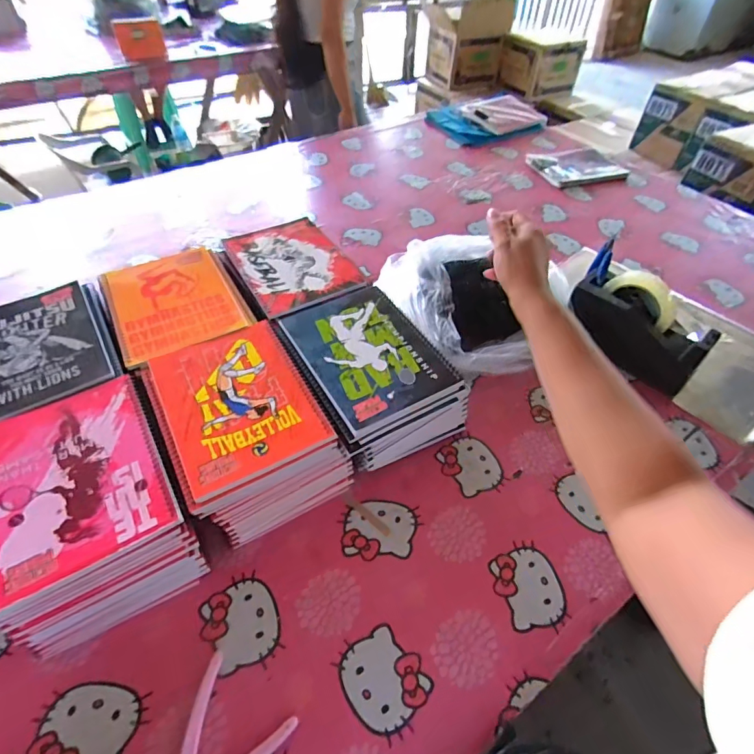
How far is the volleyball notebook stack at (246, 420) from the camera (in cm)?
52.8
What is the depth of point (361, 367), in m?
0.520
